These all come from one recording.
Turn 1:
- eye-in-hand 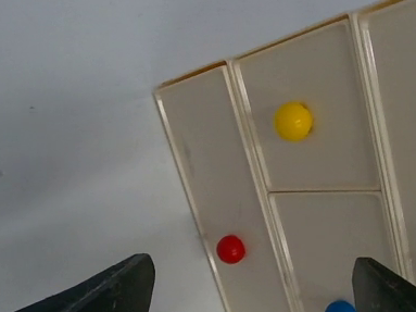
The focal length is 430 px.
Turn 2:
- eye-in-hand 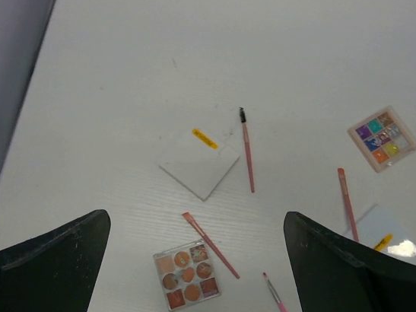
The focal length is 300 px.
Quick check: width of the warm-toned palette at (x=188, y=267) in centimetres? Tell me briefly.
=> About 6.6 cm, judging by the image.
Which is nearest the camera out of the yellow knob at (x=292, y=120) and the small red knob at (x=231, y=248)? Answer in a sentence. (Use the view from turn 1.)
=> I'd say the yellow knob.
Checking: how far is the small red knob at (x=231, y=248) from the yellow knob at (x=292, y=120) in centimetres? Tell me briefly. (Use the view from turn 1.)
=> roughly 10.8 cm
